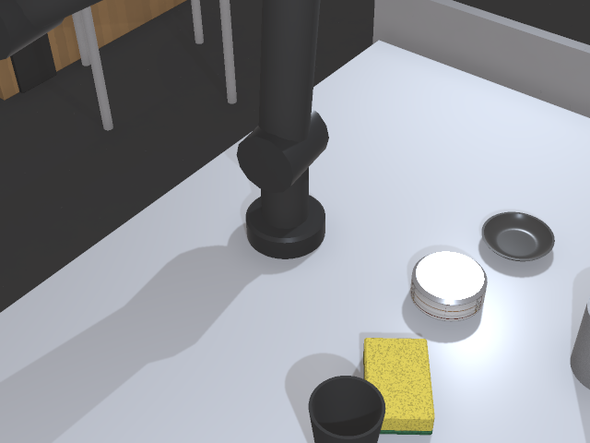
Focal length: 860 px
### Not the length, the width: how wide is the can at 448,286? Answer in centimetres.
about 8.2 cm

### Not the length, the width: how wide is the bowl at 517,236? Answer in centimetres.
about 8.6 cm

